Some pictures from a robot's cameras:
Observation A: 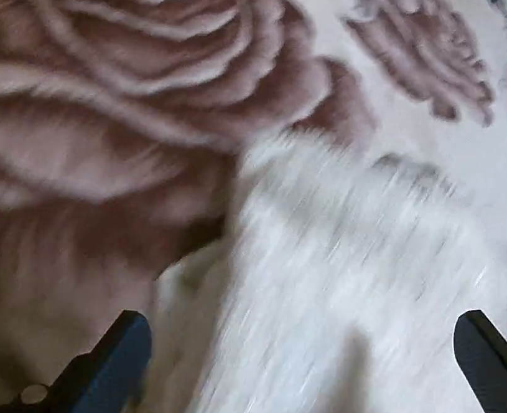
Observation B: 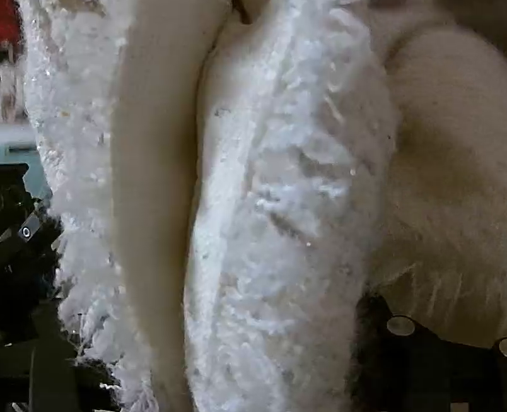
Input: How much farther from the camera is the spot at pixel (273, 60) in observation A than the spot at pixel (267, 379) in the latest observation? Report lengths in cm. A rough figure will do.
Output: 26 cm
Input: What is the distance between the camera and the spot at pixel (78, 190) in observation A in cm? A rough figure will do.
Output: 21 cm
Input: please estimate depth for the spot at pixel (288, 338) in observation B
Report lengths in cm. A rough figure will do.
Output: 6 cm
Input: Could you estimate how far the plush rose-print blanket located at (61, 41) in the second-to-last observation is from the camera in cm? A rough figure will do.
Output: 22 cm
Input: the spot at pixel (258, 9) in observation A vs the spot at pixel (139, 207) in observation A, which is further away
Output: the spot at pixel (258, 9) in observation A
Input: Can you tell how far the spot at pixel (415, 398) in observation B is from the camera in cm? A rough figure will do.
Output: 6 cm
